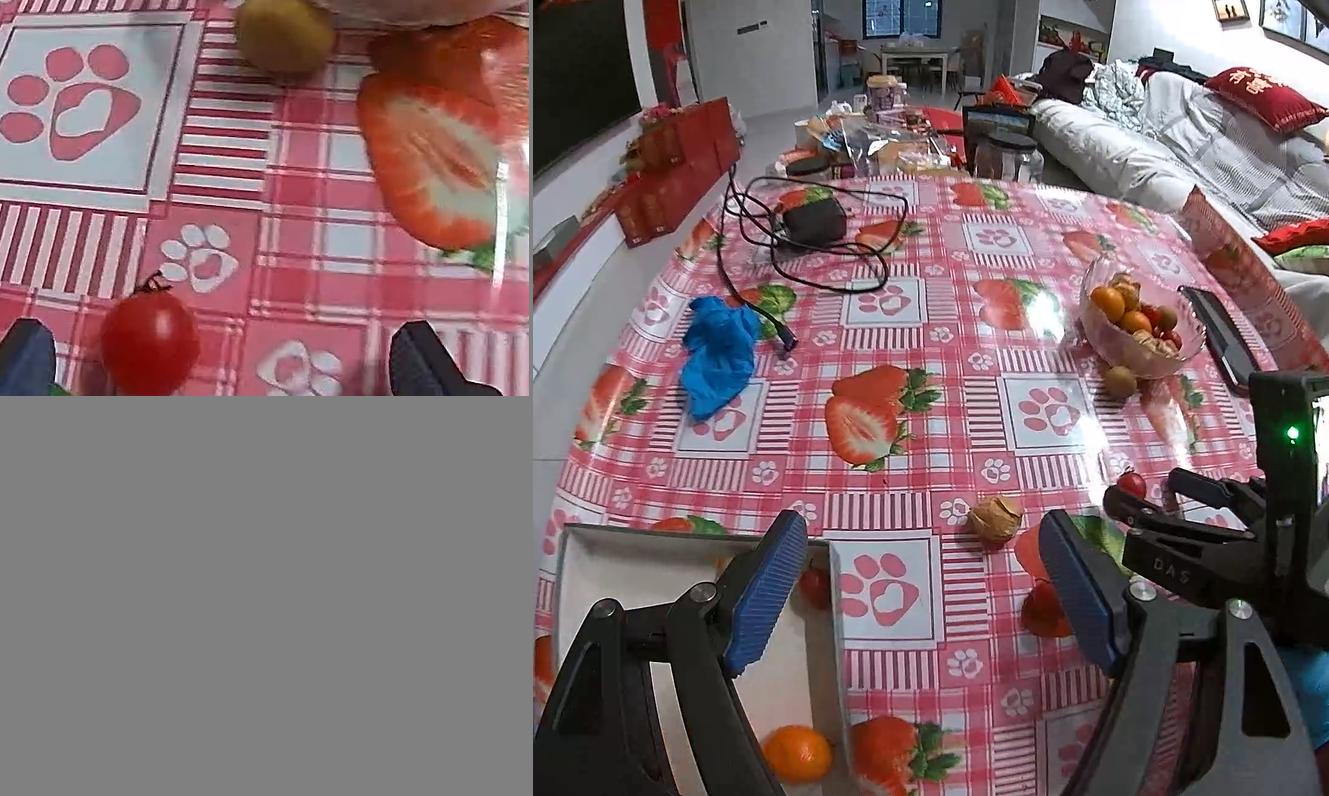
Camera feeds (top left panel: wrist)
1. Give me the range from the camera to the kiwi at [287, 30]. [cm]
Depth: 15.2 cm.
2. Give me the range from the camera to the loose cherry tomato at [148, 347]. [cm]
Depth: 11.9 cm.
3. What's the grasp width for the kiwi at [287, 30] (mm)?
Close to 30 mm.
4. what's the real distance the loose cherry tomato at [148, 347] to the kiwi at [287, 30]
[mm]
They're about 90 mm apart.
